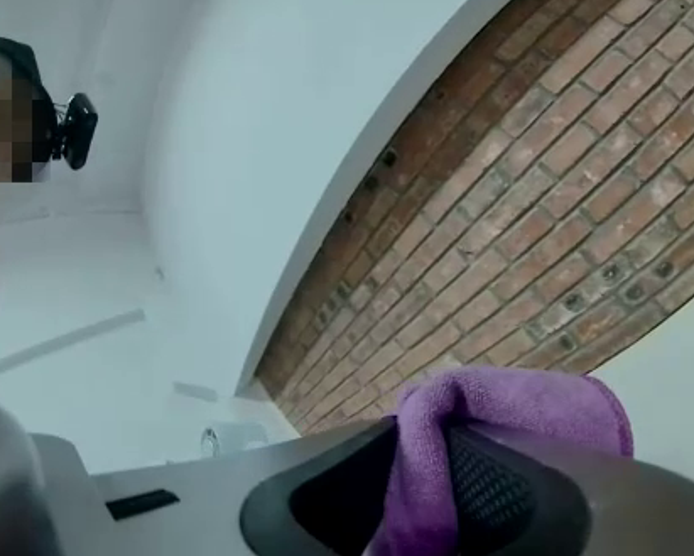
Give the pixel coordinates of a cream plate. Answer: I can't see the cream plate here.
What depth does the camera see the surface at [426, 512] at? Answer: roughly 6.4 cm
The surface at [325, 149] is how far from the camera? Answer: roughly 52.7 cm
